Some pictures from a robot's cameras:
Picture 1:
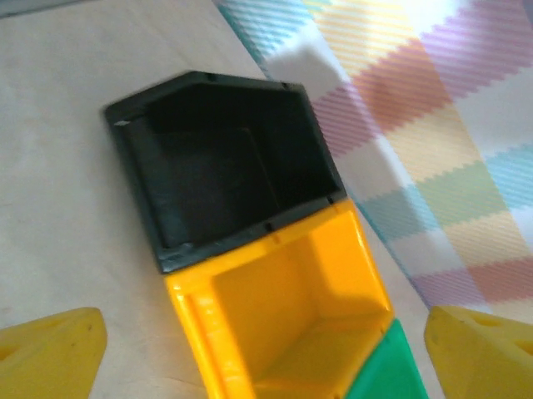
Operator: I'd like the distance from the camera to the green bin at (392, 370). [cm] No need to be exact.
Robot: 27 centimetres
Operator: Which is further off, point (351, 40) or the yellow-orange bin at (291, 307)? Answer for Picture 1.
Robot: point (351, 40)
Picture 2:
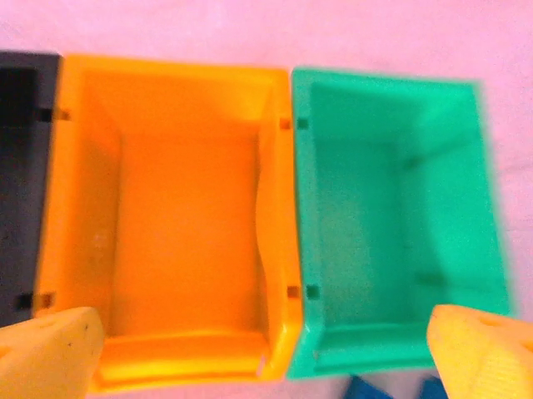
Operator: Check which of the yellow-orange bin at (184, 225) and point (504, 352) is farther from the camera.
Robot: the yellow-orange bin at (184, 225)
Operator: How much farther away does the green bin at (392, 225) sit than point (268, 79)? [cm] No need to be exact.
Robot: 8 centimetres
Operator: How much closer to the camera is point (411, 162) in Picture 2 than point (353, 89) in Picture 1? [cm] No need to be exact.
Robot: 16 centimetres
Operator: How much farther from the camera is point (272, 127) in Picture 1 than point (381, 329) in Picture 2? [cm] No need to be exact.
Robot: 12 centimetres
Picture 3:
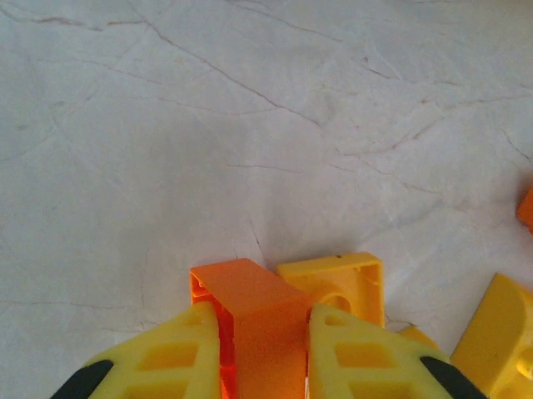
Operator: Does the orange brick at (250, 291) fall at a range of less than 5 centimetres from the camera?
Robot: no
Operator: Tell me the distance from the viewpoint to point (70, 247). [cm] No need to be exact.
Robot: 10 centimetres
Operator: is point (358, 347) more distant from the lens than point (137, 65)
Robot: no
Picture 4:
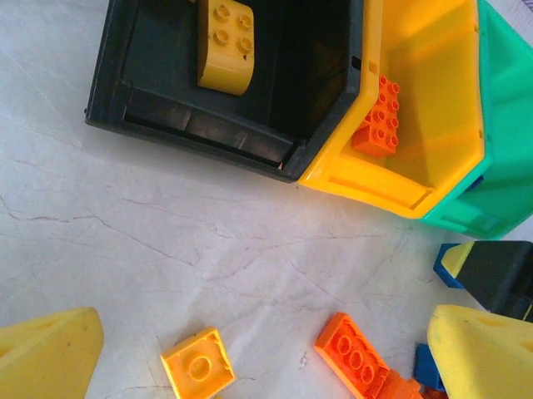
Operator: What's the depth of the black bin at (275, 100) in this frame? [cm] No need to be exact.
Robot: 23 centimetres
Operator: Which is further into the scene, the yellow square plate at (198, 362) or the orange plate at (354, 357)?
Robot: the orange plate
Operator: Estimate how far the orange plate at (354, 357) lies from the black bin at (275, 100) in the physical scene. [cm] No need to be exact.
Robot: 19 centimetres
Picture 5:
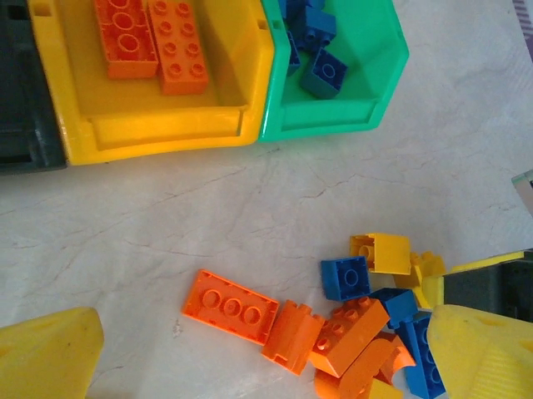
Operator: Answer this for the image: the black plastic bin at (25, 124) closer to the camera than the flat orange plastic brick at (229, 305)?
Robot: yes
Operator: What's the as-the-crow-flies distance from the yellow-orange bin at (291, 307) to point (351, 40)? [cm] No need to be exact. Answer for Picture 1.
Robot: 31 centimetres
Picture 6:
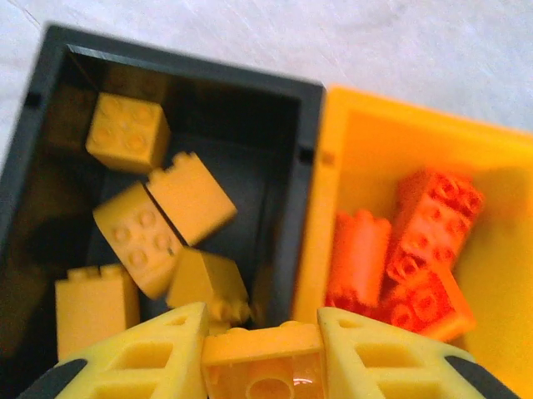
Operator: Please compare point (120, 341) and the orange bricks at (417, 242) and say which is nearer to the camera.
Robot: point (120, 341)
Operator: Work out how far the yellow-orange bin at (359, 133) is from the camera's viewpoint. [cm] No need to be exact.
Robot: 16 centimetres
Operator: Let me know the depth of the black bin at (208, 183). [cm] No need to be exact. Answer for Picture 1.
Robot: 30 centimetres
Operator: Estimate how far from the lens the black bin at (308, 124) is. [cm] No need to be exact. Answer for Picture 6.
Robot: 14 centimetres
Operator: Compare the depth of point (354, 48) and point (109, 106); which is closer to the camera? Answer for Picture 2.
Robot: point (109, 106)
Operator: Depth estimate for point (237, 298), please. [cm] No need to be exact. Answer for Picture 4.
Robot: 20 centimetres
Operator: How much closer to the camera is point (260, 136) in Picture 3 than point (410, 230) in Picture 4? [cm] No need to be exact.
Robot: 20 centimetres
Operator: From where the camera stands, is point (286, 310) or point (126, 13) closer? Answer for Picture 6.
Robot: point (286, 310)
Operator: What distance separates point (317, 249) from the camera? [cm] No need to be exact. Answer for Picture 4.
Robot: 24 centimetres
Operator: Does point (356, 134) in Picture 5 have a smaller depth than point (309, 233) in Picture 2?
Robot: no
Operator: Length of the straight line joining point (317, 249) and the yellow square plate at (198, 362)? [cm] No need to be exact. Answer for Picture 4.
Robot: 11 centimetres
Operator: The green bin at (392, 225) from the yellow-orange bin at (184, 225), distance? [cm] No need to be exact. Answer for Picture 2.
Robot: 16 centimetres
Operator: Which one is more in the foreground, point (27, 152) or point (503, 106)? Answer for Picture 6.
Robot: point (27, 152)
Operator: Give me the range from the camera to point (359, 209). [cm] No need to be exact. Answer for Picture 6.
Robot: 22 centimetres
